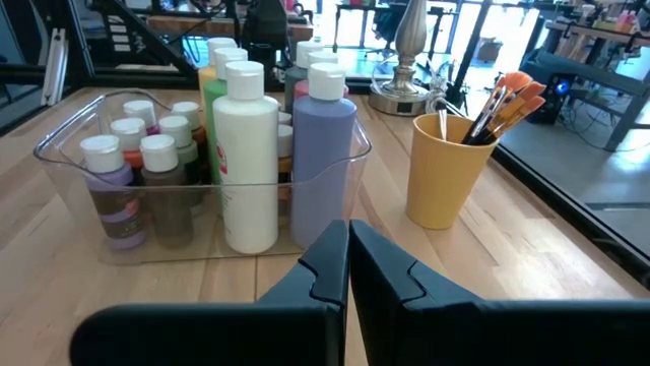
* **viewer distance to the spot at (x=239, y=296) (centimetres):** 26.6
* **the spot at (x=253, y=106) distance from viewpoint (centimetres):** 23.3
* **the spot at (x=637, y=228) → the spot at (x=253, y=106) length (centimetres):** 245.7
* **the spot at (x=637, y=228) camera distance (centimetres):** 184.1
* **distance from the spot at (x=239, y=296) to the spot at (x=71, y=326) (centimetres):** 11.8
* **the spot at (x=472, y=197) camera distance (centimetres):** 41.5
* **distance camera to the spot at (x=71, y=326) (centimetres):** 23.4
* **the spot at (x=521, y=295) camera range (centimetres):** 28.6
